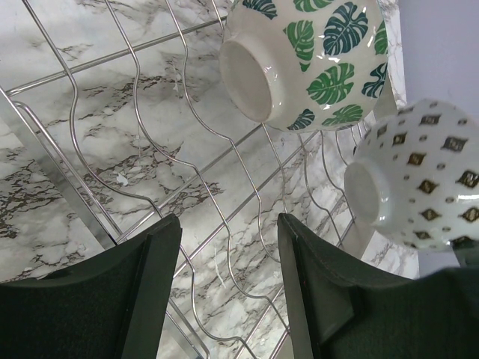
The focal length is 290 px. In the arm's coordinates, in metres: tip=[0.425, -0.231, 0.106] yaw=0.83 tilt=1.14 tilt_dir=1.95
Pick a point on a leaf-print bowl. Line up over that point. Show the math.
Leaf-print bowl: pixel (303, 63)
Spot straight below the gripper: (146, 216)
Error right in the picture ≈ 0.026 m
Error up in the picture ≈ 0.080 m
Picture right, in the arm's axes = (cos(yaw), sin(yaw)) = (cos(0.83), sin(0.83)) = (0.675, 0.738)
Picture up, in the arm's axes = (-sin(yaw), cos(yaw)) = (-0.738, 0.675)
Move = error right · picture right + error up · picture up = 0.026 · (0.675, 0.738) + 0.080 · (-0.738, 0.675) = (-0.041, 0.073) m
New position = tip + move = (0.425, -0.231) + (-0.041, 0.073) = (0.384, -0.158) m
Distance to move = √((-0.041)² + 0.073²) = 0.084 m
Already lined up (within 0.02 m)? 0.084 ≥ 0.02, so no
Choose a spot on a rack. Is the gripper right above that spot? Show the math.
Rack: pixel (190, 333)
Spot straight below the gripper: (146, 216)
Error right in the picture ≈ 0.042 m
Error up in the picture ≈ -0.096 m
Picture right, in the arm's axes = (cos(yaw), sin(yaw)) = (cos(0.83), sin(0.83)) = (0.675, 0.738)
Picture up, in the arm's axes = (-sin(yaw), cos(yaw)) = (-0.738, 0.675)
Move = error right · picture right + error up · picture up = 0.042 · (0.675, 0.738) + (-0.096) · (-0.738, 0.675) = (0.099, -0.034) m
New position = tip + move = (0.425, -0.231) + (0.099, -0.034) = (0.524, -0.265) m
Distance to move = √(0.099² + (-0.034)²) = 0.105 m
Lined up (within 0.02 m)? 0.105 ≥ 0.02, so no
